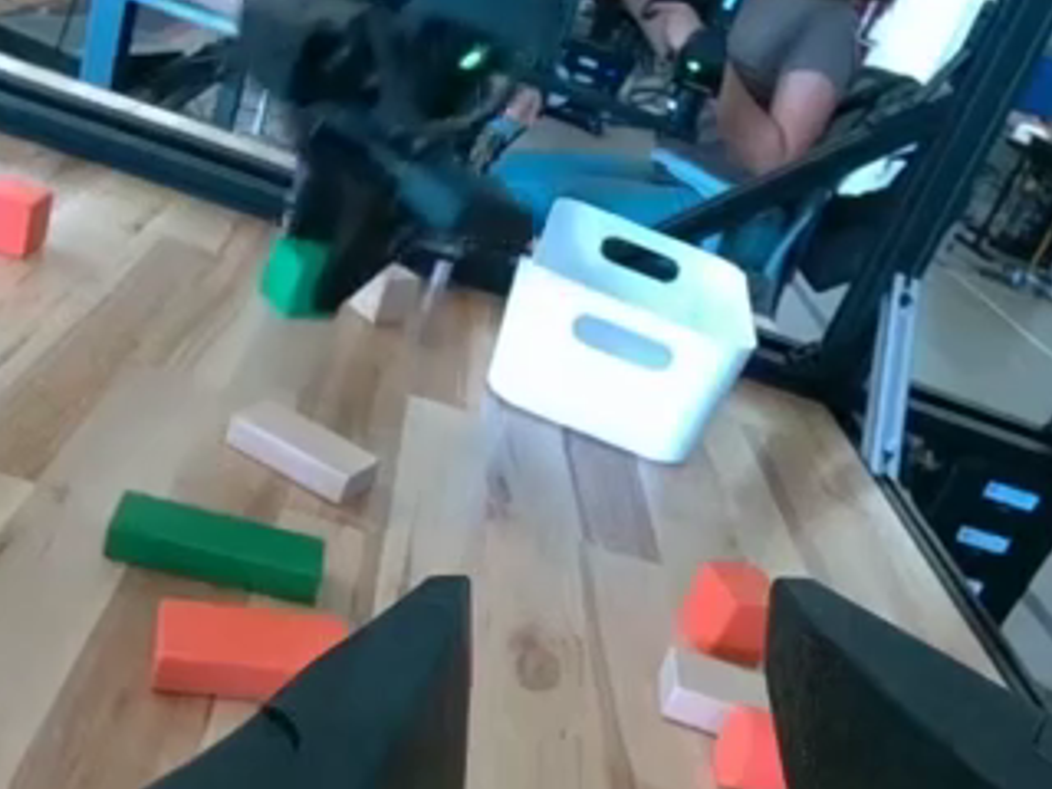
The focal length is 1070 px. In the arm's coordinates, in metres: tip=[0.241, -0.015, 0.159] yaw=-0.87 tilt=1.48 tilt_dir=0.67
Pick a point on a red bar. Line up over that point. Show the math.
Red bar: at (254, 645)
Going straight down, the gripper lands: below the image
Gap right in the image: about -0.049 m
Gap up in the image: about 0.187 m
Image right, in the arm's axes = (cos(yaw), sin(yaw)) = (cos(-0.87), sin(-0.87)) = (0.645, -0.764)
Image up, in the arm's axes = (-sin(yaw), cos(yaw)) = (0.764, 0.645)
Move = gap right * image right + gap up * image up = -0.049 * (0.645, -0.764) + 0.187 * (0.764, 0.645) = (0.111, 0.158) m
Goal = tip + move = (0.241, -0.015) + (0.111, 0.158) = (0.352, 0.143) m
Distance to move = sqrt(0.111^2 + 0.158^2) = 0.193 m
Lined up to begin with (within 0.02 m)? 0.193 >= 0.02, so no
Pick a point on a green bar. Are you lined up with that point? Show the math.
Green bar: at (212, 540)
Going straight down, the gripper lands: below the image
Gap right in the image: about -0.078 m
Gap up in the image: about 0.237 m
Image right, in the arm's axes = (cos(yaw), sin(yaw)) = (cos(-0.87), sin(-0.87)) = (0.645, -0.764)
Image up, in the arm's axes = (-sin(yaw), cos(yaw)) = (0.764, 0.645)
Move = gap right * image right + gap up * image up = -0.078 * (0.645, -0.764) + 0.237 * (0.764, 0.645) = (0.131, 0.212) m
Goal = tip + move = (0.241, -0.015) + (0.131, 0.212) = (0.372, 0.197) m
Distance to move = sqrt(0.131^2 + 0.212^2) = 0.249 m
Lined up (within 0.02 m)? 0.249 >= 0.02, so no
